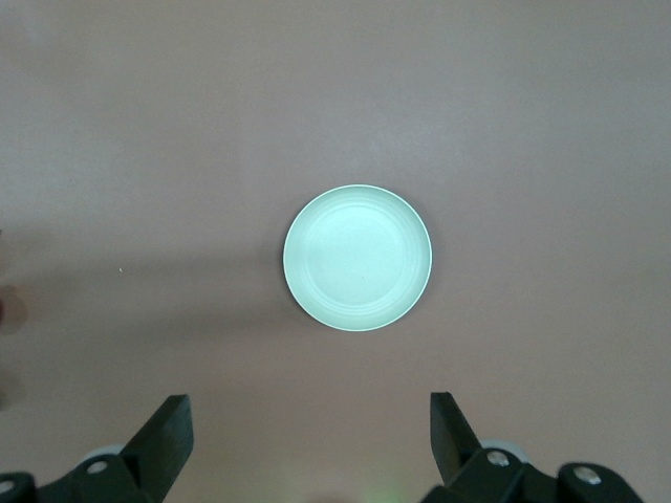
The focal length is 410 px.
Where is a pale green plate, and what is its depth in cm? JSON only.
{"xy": [359, 259], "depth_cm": 62.7}
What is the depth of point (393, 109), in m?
0.600
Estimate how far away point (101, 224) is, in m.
0.616
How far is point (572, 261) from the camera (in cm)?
64.0
